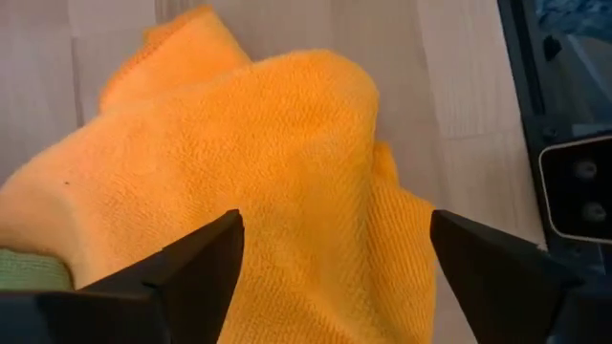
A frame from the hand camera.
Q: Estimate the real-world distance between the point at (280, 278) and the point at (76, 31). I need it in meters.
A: 0.170 m
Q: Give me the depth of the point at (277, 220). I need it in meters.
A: 0.115 m
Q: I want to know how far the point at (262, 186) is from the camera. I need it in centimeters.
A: 11.7 cm
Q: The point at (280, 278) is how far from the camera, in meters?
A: 0.112 m
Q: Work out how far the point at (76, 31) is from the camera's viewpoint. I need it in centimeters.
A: 16.4 cm
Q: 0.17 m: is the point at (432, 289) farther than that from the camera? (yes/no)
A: No
